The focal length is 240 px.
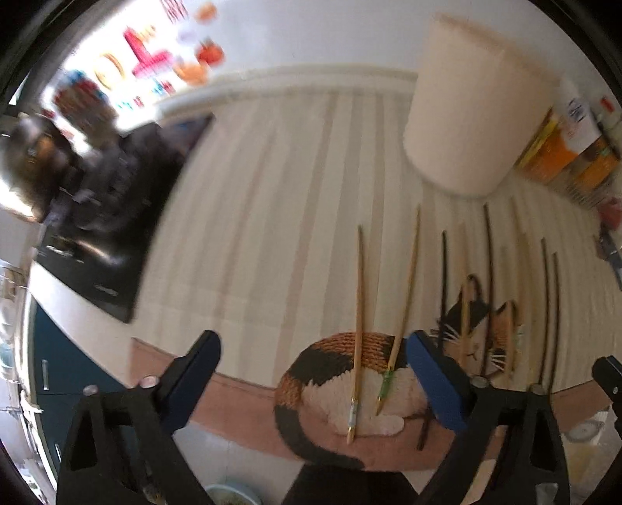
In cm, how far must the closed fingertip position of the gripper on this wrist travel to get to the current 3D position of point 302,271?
12.6

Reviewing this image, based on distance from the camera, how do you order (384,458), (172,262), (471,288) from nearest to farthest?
(384,458) → (471,288) → (172,262)

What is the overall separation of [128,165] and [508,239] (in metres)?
0.645

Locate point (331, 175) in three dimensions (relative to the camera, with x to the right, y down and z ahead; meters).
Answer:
(0.024, -0.112, 0.290)

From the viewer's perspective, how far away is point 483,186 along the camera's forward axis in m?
0.221

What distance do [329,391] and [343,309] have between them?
0.085 m

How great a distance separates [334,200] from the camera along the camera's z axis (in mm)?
277

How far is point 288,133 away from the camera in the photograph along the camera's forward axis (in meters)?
0.328

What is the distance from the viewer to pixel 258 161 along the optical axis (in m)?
0.315

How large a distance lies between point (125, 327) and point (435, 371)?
0.369 metres

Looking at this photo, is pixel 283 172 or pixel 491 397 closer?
pixel 491 397

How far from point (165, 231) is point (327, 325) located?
26.1 centimetres

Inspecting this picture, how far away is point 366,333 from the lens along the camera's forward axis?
0.737ft

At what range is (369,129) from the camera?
310mm

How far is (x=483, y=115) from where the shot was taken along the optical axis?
13.7cm

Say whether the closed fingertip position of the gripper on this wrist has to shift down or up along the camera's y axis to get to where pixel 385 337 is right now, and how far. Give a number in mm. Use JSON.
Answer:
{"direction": "down", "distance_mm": 39}

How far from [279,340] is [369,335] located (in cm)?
9.0

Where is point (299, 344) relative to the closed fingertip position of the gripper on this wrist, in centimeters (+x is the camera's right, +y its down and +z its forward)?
(-1.3, 4.7, 9.9)

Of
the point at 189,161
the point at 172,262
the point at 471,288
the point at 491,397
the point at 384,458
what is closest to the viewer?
the point at 491,397

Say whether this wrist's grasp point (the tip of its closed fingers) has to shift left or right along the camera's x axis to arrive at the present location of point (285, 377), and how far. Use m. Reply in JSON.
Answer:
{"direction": "left", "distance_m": 0.028}

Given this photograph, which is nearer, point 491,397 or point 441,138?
point 491,397

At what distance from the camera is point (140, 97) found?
34.5 cm

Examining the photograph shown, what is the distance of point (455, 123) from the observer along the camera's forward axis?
0.565 ft

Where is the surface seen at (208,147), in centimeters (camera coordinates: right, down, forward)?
(-17.7, -19.7, 34.4)

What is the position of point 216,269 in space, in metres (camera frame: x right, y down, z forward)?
(-0.115, 0.007, 0.268)

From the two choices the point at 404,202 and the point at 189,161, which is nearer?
the point at 404,202

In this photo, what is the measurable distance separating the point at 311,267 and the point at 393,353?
0.407 feet
